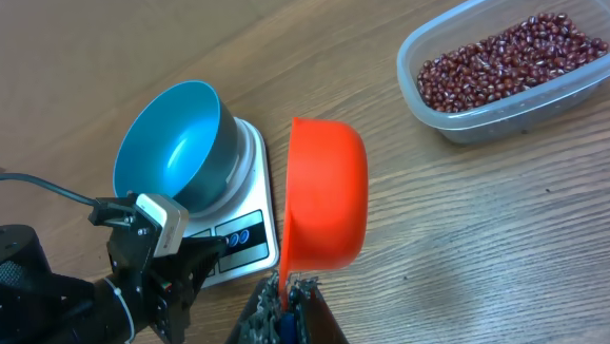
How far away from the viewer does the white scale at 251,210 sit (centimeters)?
38.8 centimeters

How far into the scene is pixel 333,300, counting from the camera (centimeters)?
32.4 centimeters

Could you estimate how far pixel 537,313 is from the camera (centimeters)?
25.0 centimeters

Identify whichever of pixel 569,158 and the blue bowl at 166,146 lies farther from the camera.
the blue bowl at 166,146

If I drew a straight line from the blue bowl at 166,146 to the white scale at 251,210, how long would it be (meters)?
0.163 meters

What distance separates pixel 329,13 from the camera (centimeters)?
50.6 centimeters

